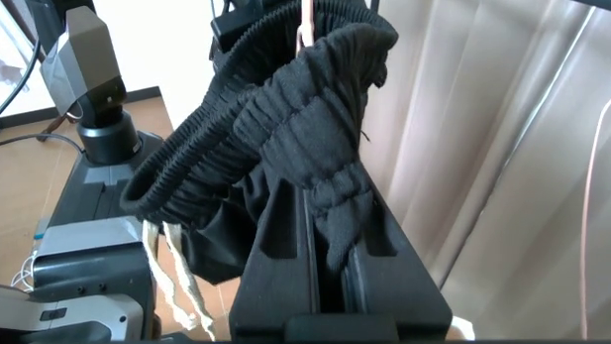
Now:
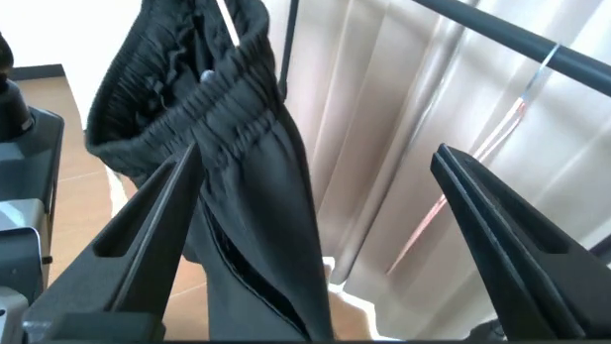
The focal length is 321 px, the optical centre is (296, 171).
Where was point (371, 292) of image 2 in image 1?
[469, 314]
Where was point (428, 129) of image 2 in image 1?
[540, 129]
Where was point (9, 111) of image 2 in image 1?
[123, 137]
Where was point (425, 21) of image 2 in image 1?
[530, 6]
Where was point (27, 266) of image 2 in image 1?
[141, 276]
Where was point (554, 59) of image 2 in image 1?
out of view
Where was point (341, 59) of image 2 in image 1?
[426, 59]
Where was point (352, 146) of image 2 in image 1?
[441, 151]
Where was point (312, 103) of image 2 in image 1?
[394, 108]
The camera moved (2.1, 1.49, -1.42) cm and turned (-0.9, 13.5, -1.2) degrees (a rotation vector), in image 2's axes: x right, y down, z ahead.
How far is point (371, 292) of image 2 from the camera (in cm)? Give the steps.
Match in image 1: (469, 314)
Lens distortion: small
With the camera's turn undone = (469, 314) rotated by (0.9, -13.5, 1.2) degrees = (378, 298)
Parallax in x = 378 − 371 = 7 px, too small to triangulate
Depth by eye ≈ 120.0 cm
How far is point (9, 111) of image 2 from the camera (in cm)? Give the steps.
Match in image 1: (123, 137)
Lens distortion: too large to triangulate
Depth by eye ≈ 44.5 cm
